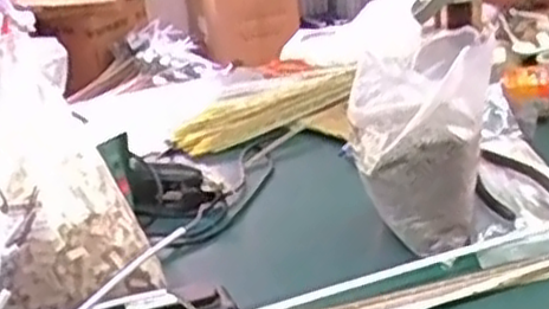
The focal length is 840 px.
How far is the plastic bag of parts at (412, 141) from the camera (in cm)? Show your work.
Endpoints: (444, 30), (419, 256)
True size ≈ 20.9 cm
Apparent size = sqrt((444 - 419)^2 + (256 - 30)^2) = 227 px
Distance = focal length * true size / apparent size = 840 * 20.9 / 227 = 77.3 cm
